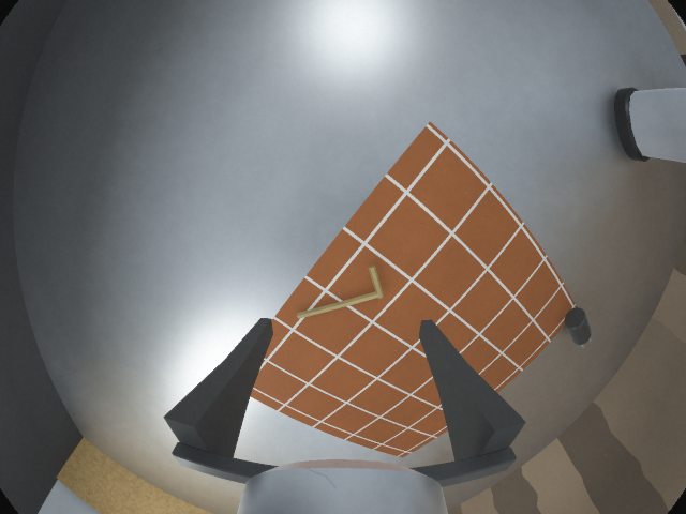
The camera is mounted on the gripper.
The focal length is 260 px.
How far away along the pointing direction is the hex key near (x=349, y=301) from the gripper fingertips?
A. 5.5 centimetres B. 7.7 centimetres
A
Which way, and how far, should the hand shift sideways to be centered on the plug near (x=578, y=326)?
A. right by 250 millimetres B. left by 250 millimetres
A
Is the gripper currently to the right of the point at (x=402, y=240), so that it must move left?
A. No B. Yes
A
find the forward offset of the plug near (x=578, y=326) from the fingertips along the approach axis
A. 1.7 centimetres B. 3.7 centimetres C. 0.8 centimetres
B
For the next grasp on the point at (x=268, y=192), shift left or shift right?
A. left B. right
A
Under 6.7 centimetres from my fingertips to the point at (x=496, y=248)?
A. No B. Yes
A
